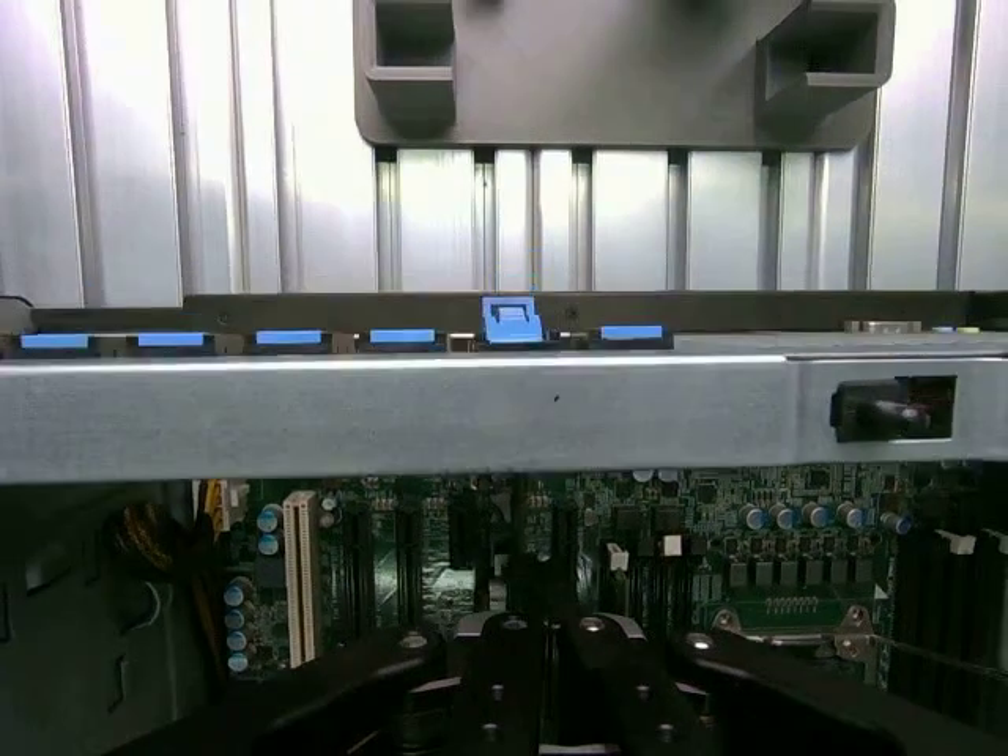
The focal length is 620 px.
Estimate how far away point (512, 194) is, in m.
0.253
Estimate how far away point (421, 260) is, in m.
0.253
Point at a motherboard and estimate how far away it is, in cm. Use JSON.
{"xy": [764, 552], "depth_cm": 25.1}
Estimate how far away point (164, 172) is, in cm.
24.3
